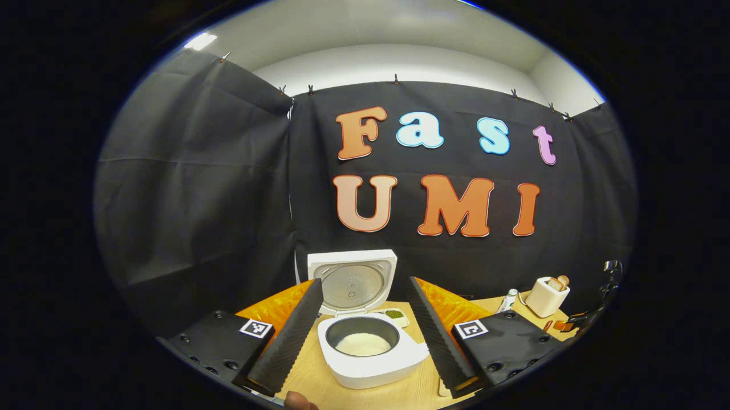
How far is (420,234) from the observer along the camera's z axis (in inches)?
32.74

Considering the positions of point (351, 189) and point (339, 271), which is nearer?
point (339, 271)

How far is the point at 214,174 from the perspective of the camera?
51.1cm

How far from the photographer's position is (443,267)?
809 mm

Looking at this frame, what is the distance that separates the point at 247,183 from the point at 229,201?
0.14 metres

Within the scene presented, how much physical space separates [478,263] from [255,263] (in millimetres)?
1088

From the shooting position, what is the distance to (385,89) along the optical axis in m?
0.82

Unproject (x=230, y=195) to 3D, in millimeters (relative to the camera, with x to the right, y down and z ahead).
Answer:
(-550, -60, 595)

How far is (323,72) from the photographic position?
0.89 metres

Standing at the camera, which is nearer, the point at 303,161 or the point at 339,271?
the point at 339,271

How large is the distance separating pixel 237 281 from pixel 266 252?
234 millimetres

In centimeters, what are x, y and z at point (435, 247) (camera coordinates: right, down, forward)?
(33.8, 21.7, 81.7)

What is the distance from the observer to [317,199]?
0.97m

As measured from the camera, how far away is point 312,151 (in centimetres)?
94.6

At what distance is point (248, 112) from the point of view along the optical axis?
62.9 cm

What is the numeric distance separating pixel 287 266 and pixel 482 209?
108.4 centimetres

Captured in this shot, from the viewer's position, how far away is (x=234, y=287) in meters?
0.56

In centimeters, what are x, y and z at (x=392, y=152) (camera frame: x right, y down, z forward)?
(13.1, -30.5, 83.6)

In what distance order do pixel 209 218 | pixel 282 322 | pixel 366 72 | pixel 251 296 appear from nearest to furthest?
pixel 282 322 < pixel 209 218 < pixel 251 296 < pixel 366 72

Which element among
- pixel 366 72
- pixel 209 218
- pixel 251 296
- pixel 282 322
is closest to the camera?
pixel 282 322

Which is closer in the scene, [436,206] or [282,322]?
[282,322]

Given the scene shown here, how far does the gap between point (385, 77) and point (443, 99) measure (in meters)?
0.39

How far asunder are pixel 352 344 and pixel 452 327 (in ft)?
1.81
